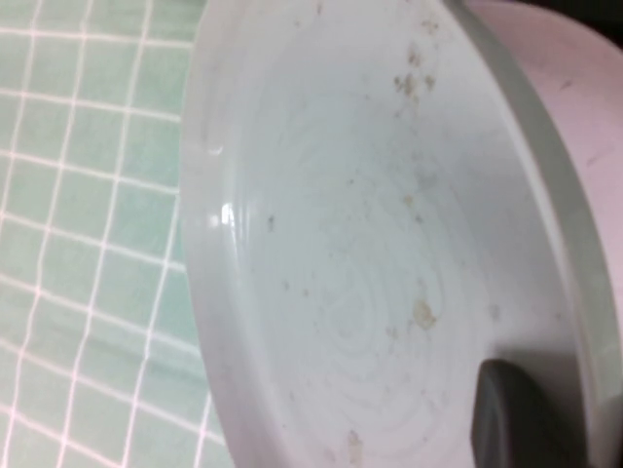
<question>which one closer to camera, point column 170, row 448 or the pink plate near column 574, row 88?
Options: the pink plate near column 574, row 88 | point column 170, row 448</question>
<answer>the pink plate near column 574, row 88</answer>
<question>which one closer to camera, point column 319, row 369 or point column 48, row 154?
Options: point column 48, row 154 | point column 319, row 369</question>
<answer>point column 319, row 369</answer>
<question>How far does the camera sit from point column 93, row 300?
Options: 36.2 cm | 18.4 cm</question>
<answer>36.2 cm</answer>
<question>What's the camera depth reading for point column 178, row 247?
Options: 174.0 cm | 33.4 cm | 57.9 cm | 100.4 cm</question>
<answer>33.4 cm</answer>
<question>Depth of point column 118, row 382 from the viewer?
Options: 76.7 cm | 359.1 cm | 35.4 cm | 165.9 cm</question>
<answer>35.4 cm</answer>
<question>Point column 109, row 173 — depth?
Options: 35.8 cm | 116.2 cm | 64.5 cm | 19.8 cm</question>
<answer>35.8 cm</answer>
<question>Calculate the distance from point column 319, row 369 to the pink plate near column 574, row 88.
Options: 25.1 cm | 14.5 cm</question>
<answer>14.5 cm</answer>
